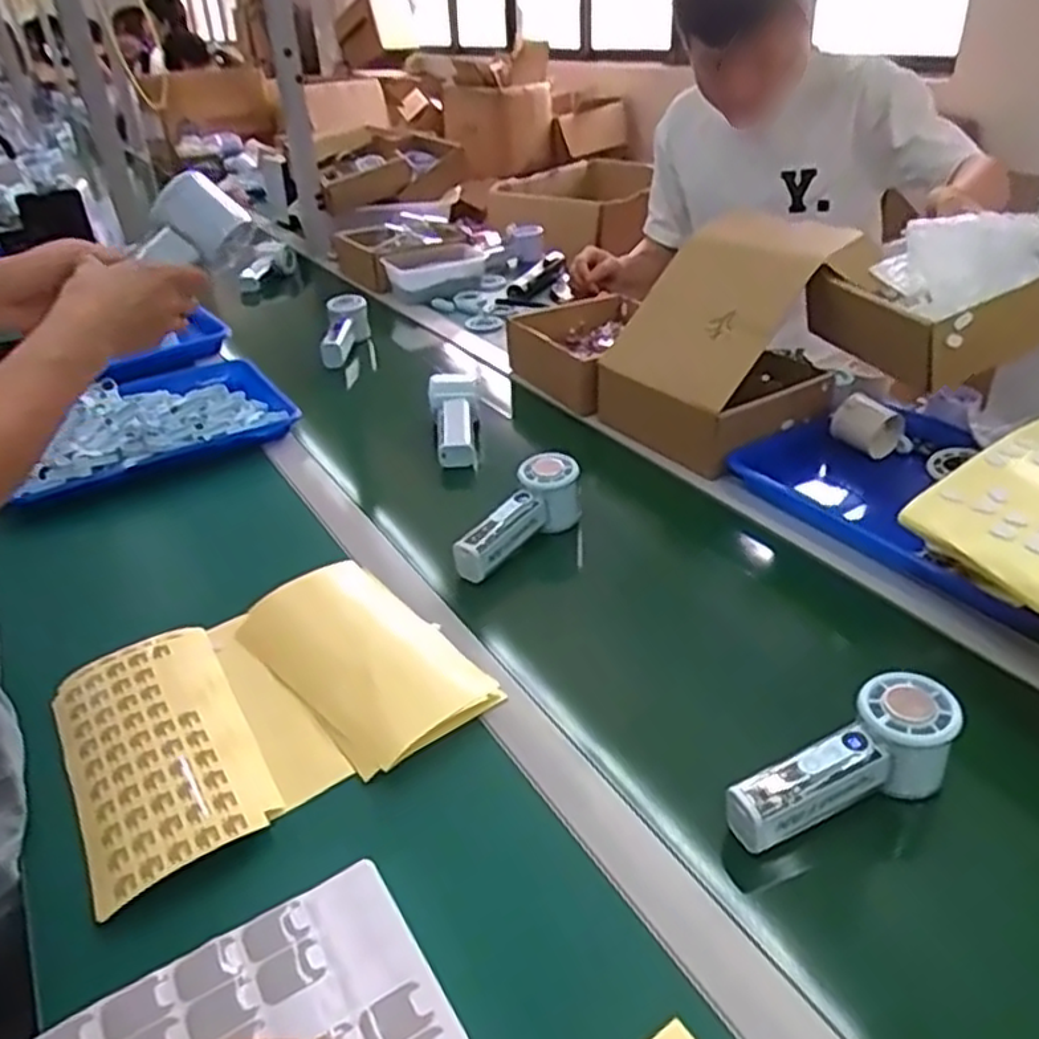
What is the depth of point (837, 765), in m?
0.491
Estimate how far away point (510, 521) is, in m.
0.753
